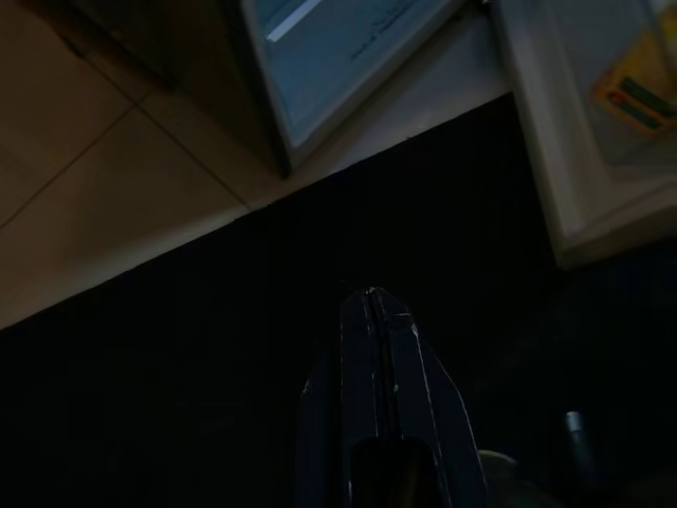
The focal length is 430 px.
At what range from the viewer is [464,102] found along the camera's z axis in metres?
0.712

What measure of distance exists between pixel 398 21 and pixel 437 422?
2.182ft

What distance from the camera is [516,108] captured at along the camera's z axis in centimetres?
70.9

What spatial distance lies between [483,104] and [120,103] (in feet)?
2.133

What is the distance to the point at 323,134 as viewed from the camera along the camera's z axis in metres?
0.698

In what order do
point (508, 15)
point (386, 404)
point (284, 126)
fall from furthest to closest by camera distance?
point (508, 15) → point (284, 126) → point (386, 404)

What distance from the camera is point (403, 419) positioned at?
2.65 inches

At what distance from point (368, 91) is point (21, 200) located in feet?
2.131

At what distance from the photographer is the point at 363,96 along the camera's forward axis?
0.706 metres

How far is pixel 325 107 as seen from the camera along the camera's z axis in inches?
25.71

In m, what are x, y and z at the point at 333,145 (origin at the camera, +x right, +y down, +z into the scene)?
(-0.017, -0.178, 0.721)

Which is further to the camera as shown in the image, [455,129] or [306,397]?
[455,129]

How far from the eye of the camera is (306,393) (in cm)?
7.9

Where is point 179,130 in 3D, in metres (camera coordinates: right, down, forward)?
(-0.293, -0.215, 0.758)

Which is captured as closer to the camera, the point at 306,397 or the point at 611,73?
the point at 306,397

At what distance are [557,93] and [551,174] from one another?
0.128 m

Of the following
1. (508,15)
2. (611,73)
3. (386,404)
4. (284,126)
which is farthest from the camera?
(508,15)

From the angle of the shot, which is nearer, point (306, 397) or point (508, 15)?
point (306, 397)

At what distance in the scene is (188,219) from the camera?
2.370 feet

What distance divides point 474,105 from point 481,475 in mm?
730

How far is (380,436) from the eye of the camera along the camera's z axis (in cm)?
6.7

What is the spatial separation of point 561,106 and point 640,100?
0.287 meters

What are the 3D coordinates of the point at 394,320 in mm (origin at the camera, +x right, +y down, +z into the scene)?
(10, 14, 86)
